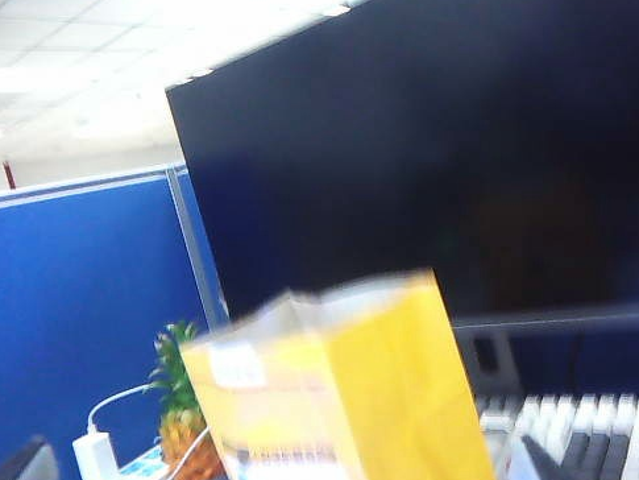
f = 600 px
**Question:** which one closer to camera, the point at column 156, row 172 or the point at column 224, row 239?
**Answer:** point at column 224, row 239

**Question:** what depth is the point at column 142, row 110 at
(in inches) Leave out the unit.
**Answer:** 187.8

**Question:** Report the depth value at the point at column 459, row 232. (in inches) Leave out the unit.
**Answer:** 23.9

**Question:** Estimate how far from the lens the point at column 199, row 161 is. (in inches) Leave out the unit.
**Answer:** 31.4

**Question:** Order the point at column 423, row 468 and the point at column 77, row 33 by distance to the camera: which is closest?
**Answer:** point at column 423, row 468

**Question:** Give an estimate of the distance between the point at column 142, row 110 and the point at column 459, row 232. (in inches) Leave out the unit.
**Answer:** 179.3

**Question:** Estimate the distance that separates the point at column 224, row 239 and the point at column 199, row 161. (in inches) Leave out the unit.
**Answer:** 4.3

